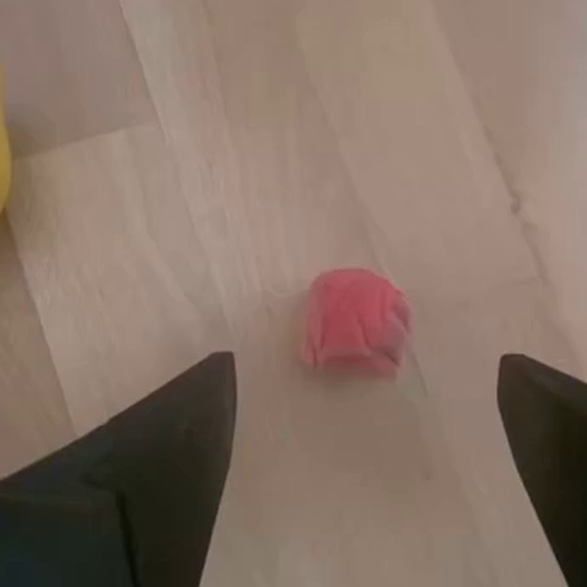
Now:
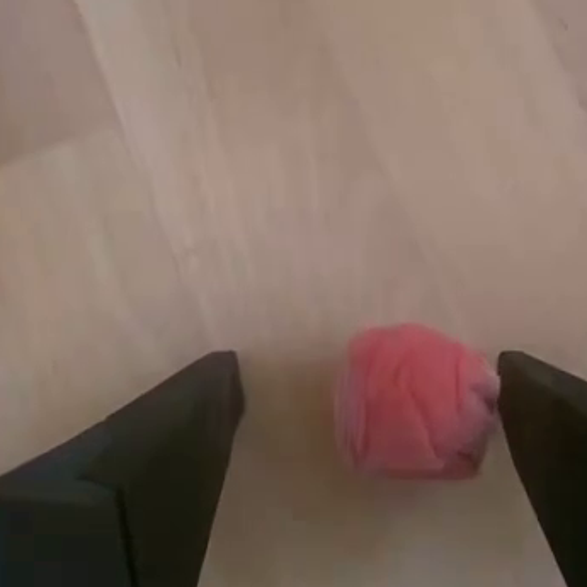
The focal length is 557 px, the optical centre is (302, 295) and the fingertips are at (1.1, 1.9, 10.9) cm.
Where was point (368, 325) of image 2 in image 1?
[327, 269]
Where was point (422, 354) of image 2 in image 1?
[361, 286]
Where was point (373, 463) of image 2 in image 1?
[326, 354]
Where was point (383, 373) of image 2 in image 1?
[335, 298]
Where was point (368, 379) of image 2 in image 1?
[325, 301]
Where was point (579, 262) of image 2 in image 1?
[475, 245]
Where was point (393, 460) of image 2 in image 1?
[340, 351]
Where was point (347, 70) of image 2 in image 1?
[324, 96]
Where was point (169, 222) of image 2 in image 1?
[190, 194]
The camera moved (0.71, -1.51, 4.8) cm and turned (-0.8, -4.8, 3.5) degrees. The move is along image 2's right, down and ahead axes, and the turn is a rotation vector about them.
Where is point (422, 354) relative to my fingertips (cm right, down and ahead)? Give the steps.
Match in image 1: (361, 286)
Lens distortion: small
Without the rotation = (361, 286) rotated by (0.8, 4.8, -3.5) degrees = (408, 273)
Shift in y = 273 - 354 = -81 px
Pixels from centre = 273 - 295 = -22 px
Depth = (focal length * move down - pixels from centre * move ahead) / shift = (557 * (-1.51) - (-22) * 4.8) / (-81) = (-841.07 - (-105.6)) / (-81) = -735.47 / (-81) = 9.1 cm
Right of the camera = (x - centre x) * depth / focal length = (422 - 302) * 9.1 / 557 = 2.0 cm
Down from the camera = (y - centre y) * depth / focal length = (354 - 295) * 9.1 / 557 = 1.0 cm
From the fingertips = (right, down, depth) - fingertips = (2.0, 1.0, 9.1) - (1.1, 1.9, 10.9) = (0.9, -0.9, -1.8) cm
Between the fingers? maybe
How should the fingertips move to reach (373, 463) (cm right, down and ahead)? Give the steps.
Match in image 1: (326, 354)
Lens distortion: small
Without the rotation = (326, 354) rotated by (0.8, 4.8, -3.5) degrees = (376, 344)
Shift in y = 344 - 463 = -119 px
Pixels from centre = 344 - 295 = 49 px
Depth = (focal length * move down - pixels from centre * move ahead) / shift = (557 * (-1.51) - 49 * 4.8) / (-119) = (-841.07 - 235.2) / (-119) = -1076.27 / (-119) = 9.0 cm
Right of the camera = (x - centre x) * depth / focal length = (373 - 302) * 9.0 / 557 = 1.1 cm
Down from the camera = (y - centre y) * depth / focal length = (463 - 295) * 9.0 / 557 = 2.7 cm
From the fingertips = (right, down, depth) - fingertips = (1.1, 2.7, 9.0) - (1.1, 1.9, 10.9) = (0.0, 0.8, -1.9) cm
Between the fingers? yes
